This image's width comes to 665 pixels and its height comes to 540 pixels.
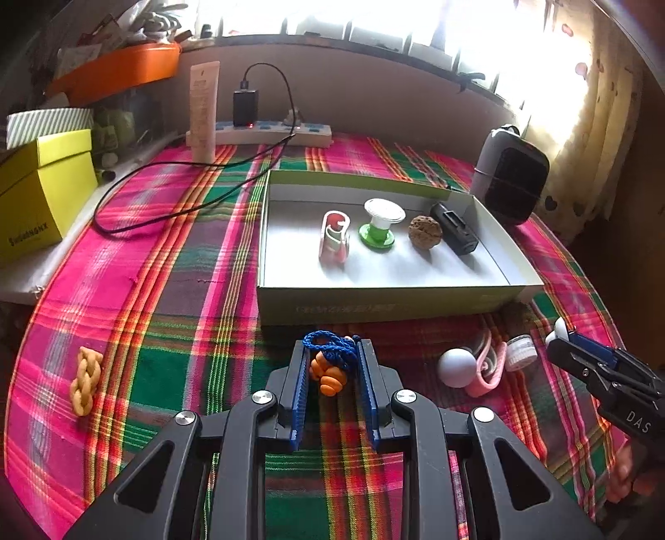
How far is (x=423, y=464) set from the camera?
4.9cm

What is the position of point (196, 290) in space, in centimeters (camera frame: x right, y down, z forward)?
(-9.5, 0.6, 16.2)

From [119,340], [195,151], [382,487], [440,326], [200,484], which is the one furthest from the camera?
[195,151]

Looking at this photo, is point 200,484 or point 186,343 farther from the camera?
point 186,343

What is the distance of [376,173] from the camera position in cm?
34.2

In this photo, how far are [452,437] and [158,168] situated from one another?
0.419 meters

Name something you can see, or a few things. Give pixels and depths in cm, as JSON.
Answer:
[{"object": "box", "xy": [374, 308], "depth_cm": 15.3}, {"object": "orange charm", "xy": [326, 374], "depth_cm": 10.8}]

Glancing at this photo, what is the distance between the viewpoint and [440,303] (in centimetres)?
16.2

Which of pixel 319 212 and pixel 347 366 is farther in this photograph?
pixel 319 212

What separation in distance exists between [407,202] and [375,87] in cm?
39.3

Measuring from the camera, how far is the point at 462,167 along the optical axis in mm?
493

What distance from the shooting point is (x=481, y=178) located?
29.0 cm

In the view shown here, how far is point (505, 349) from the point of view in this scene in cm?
14.7

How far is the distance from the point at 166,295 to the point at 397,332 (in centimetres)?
16.2

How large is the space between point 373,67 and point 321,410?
619mm

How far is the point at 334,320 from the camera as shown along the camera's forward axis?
15.8 cm

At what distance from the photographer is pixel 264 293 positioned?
0.129 meters

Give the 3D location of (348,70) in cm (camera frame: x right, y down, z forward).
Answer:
(3.5, -45.8, 41.4)
